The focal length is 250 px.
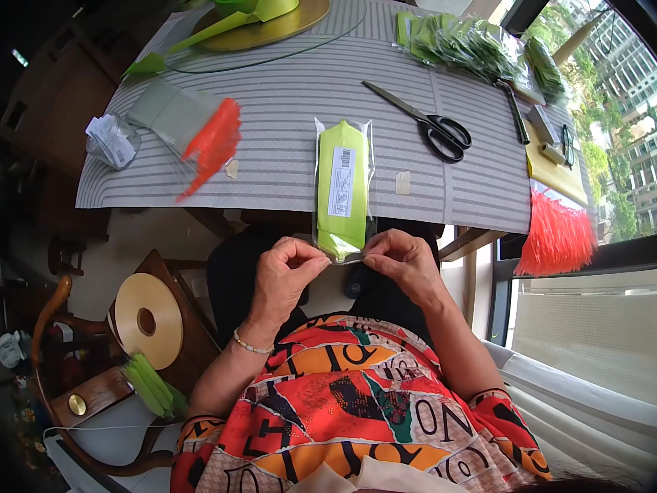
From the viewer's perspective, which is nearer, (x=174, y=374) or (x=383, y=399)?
(x=383, y=399)

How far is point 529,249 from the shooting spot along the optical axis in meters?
0.335

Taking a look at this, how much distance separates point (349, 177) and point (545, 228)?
358 mm

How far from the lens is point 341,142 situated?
325 mm

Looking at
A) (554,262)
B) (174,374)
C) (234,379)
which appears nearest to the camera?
(234,379)

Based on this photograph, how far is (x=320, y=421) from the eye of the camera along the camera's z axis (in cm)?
20.0

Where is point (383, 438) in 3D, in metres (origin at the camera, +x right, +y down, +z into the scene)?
(0.047, 0.174, 0.175)

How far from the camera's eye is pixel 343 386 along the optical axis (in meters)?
0.247

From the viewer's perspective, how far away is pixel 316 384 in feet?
0.822

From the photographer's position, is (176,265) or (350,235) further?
(176,265)

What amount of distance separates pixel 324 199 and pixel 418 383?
253 millimetres

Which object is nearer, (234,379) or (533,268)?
(234,379)

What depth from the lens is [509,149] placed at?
1.150 ft

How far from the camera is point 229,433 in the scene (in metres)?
0.193

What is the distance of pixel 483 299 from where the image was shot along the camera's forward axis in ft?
3.266

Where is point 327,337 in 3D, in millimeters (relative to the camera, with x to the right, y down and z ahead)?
(-2, 130, 343)

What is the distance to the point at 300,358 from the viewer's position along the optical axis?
12.67 inches

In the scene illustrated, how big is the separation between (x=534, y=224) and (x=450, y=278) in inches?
31.72

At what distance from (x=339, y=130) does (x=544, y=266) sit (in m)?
0.432

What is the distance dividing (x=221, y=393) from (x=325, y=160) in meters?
0.343

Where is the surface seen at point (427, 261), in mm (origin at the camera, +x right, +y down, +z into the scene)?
(123, 19, 298)

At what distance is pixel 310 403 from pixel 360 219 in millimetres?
236

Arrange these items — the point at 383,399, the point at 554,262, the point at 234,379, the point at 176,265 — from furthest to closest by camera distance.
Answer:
the point at 176,265 > the point at 554,262 > the point at 234,379 > the point at 383,399
